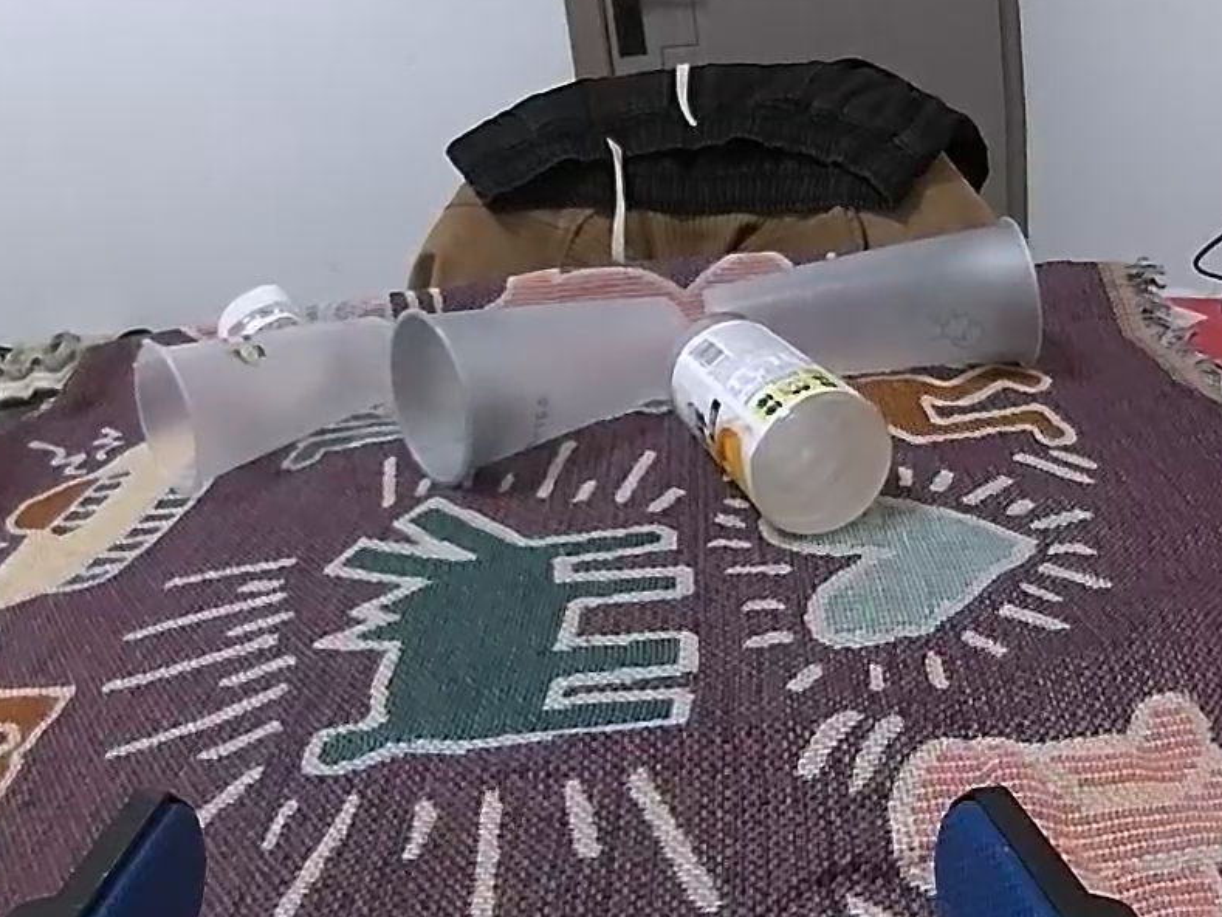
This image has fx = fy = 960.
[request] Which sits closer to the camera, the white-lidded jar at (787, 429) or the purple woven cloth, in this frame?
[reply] The purple woven cloth.
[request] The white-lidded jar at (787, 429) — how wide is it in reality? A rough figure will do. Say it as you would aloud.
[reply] Two inches.
